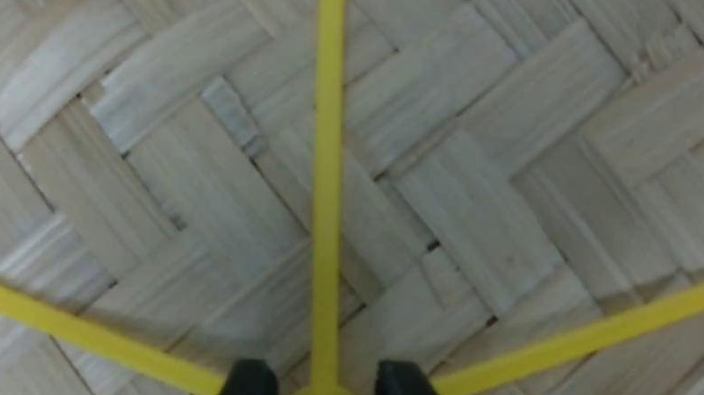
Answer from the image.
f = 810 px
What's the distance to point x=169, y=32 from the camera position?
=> 14.8cm
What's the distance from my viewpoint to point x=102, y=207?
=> 14.2cm
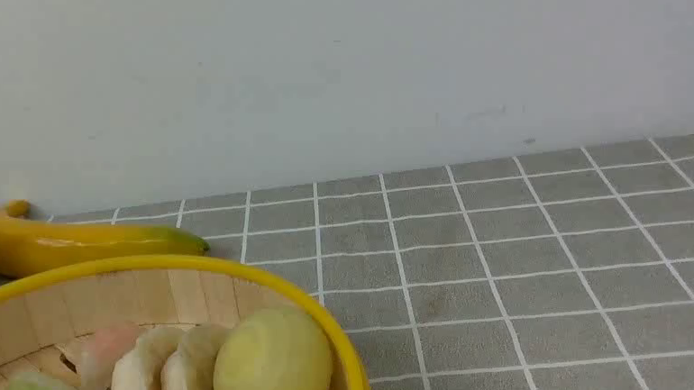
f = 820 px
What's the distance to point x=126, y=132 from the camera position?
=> 57.3cm
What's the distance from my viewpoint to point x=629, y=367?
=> 37.9cm
